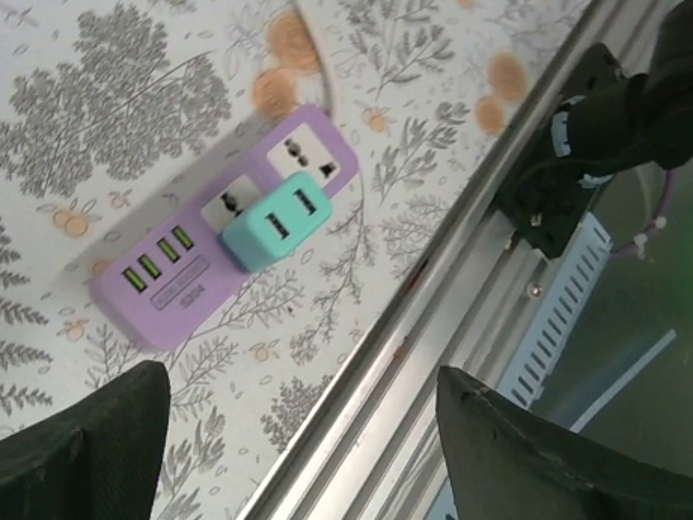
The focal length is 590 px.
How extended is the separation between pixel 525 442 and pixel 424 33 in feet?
1.27

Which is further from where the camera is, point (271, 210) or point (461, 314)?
point (461, 314)

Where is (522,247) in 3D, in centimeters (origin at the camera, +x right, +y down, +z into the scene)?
(12.8, -0.8, 44.8)

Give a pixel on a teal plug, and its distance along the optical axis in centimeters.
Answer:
(279,222), 25.8 centimeters

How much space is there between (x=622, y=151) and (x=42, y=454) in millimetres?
438

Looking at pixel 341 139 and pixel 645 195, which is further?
pixel 645 195

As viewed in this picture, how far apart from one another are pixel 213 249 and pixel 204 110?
9.0cm

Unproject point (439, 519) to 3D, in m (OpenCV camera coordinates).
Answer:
(0.059, 0.164, 0.368)

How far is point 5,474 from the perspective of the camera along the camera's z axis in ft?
0.24

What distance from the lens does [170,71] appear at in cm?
32.3

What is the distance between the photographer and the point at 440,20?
441 millimetres

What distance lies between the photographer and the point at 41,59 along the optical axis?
287mm

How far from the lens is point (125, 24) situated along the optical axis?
1.030 ft

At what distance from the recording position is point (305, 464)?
32.7 centimetres

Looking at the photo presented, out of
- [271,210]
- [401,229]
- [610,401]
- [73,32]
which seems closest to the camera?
[271,210]

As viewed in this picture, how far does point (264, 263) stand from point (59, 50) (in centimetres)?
15.5

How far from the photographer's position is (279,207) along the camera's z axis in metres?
0.26

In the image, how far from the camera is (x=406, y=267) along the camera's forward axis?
388 mm
